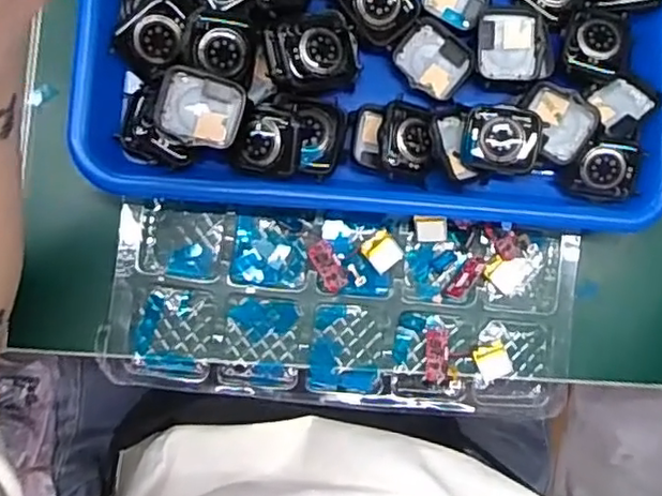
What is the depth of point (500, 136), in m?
0.369
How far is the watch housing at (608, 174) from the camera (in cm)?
38.1
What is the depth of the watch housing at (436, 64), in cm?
38.2
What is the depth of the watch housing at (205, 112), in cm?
34.9
